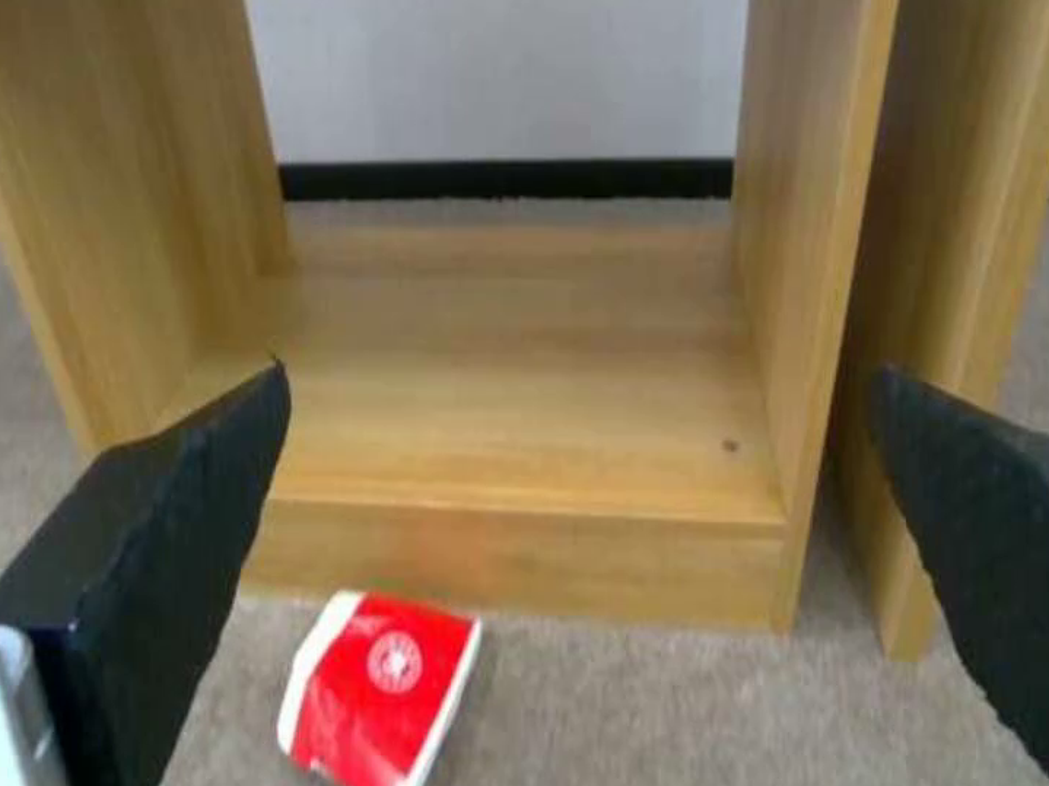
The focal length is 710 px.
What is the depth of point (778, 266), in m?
0.58
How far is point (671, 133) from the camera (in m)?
1.10
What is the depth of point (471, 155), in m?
1.15
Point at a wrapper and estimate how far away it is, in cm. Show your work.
Position in the image: (381, 700)
Opposite edges: (291, 673), (446, 737)
Apparent span = sqrt((446 - 291)**2 + (737 - 673)**2) = 168 px
Physical span ~ 11.7 cm
Distance from the camera = focal length * physical span / apparent span = 710 * 11.7 / 168 = 49.4 cm
